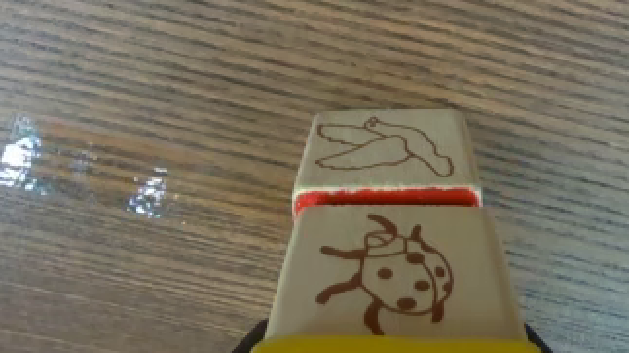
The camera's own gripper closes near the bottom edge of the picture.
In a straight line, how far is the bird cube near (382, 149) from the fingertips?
32mm
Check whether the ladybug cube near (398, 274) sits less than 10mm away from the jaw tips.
no
